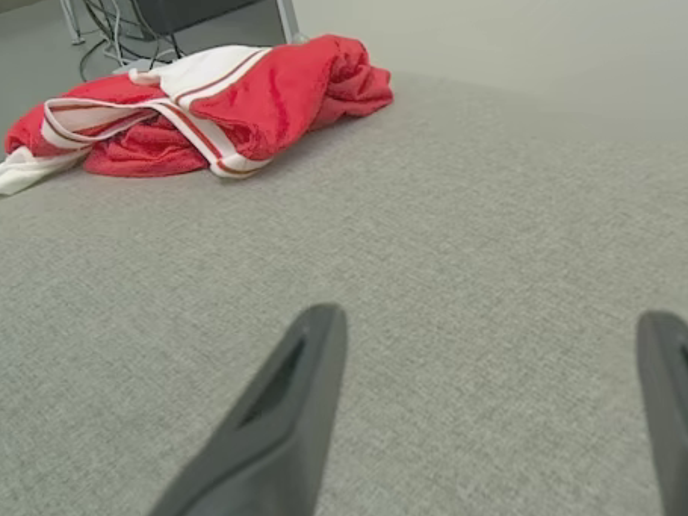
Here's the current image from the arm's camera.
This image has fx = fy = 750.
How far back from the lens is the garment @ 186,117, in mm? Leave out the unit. 433
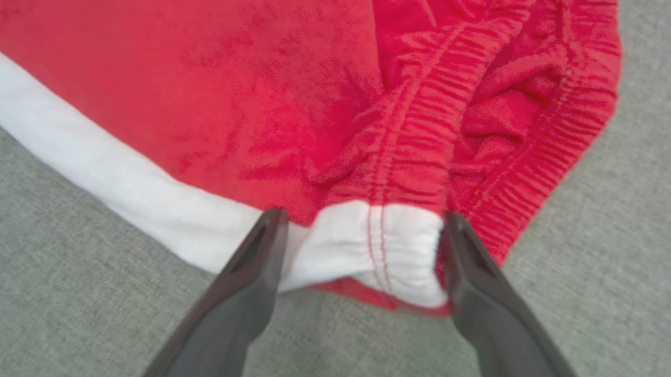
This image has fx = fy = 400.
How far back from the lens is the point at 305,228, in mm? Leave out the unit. 116
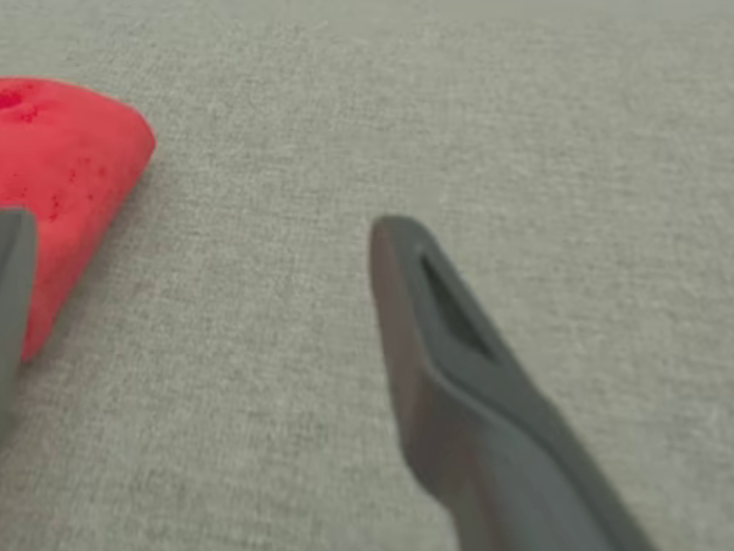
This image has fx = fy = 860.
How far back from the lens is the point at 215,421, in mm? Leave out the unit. 183
